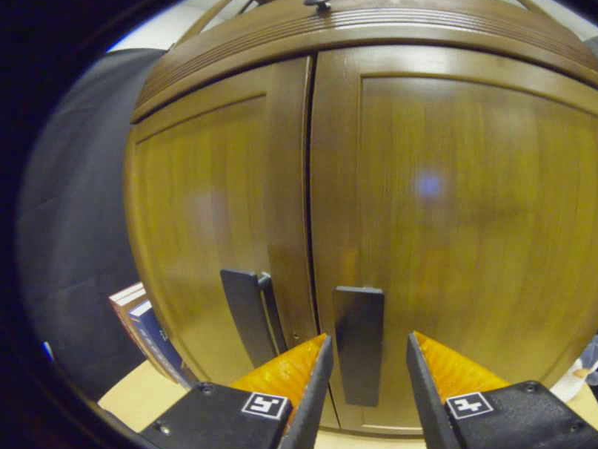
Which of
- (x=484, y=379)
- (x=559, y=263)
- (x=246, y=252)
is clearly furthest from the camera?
(x=246, y=252)

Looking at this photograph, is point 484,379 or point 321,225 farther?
point 321,225

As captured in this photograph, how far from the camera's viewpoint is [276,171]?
15.5 cm

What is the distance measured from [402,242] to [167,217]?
21.2 cm

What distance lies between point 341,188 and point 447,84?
3.76 inches

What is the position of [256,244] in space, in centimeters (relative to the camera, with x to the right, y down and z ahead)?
(-3.1, 1.6, 17.3)

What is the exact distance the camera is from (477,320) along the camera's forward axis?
4.62 inches

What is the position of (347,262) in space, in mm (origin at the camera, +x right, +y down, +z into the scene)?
(30, 27, 147)

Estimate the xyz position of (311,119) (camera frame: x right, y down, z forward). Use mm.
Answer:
(4, -74, 137)

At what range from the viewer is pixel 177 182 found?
0.653 feet

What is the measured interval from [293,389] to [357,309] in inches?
3.09

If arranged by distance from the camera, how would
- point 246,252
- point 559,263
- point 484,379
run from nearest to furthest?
point 484,379, point 559,263, point 246,252

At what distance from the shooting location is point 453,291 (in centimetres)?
12.3

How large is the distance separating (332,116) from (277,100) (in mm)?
45

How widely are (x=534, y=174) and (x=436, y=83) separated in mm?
83

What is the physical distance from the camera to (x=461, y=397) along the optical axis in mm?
46

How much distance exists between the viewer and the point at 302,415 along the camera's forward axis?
60 mm

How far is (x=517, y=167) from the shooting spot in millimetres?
86

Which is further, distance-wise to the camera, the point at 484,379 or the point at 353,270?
the point at 353,270

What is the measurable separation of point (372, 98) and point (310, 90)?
0.136 ft

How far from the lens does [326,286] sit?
0.156 m

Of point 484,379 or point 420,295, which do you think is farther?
point 420,295

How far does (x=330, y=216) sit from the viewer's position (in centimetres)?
14.5
